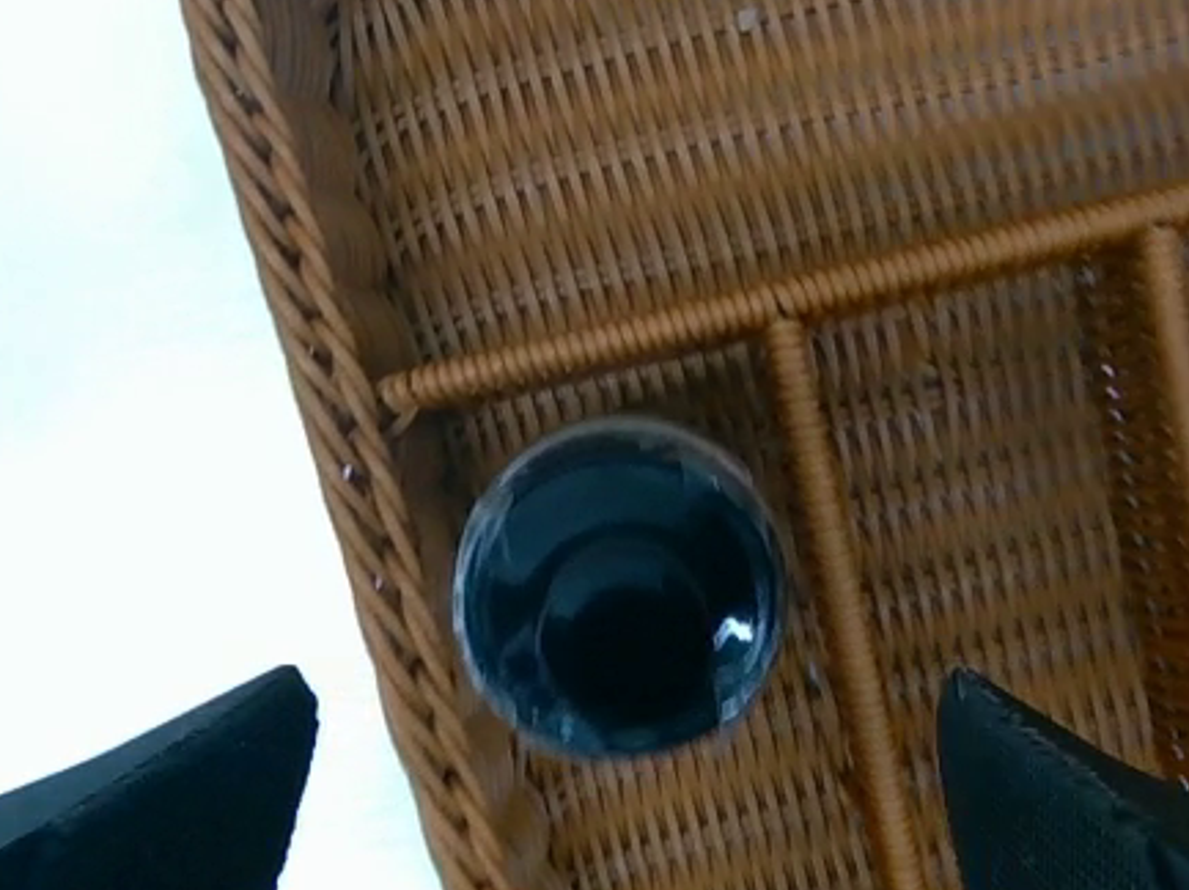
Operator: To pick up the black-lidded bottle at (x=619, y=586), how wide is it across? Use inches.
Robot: Approx. 2.2 in.
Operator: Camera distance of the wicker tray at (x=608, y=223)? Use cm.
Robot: Approx. 27.9 cm.
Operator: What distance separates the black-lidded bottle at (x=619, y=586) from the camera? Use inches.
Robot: Approx. 6.7 in.
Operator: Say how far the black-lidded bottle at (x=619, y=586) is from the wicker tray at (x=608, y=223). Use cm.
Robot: Approx. 14.2 cm.
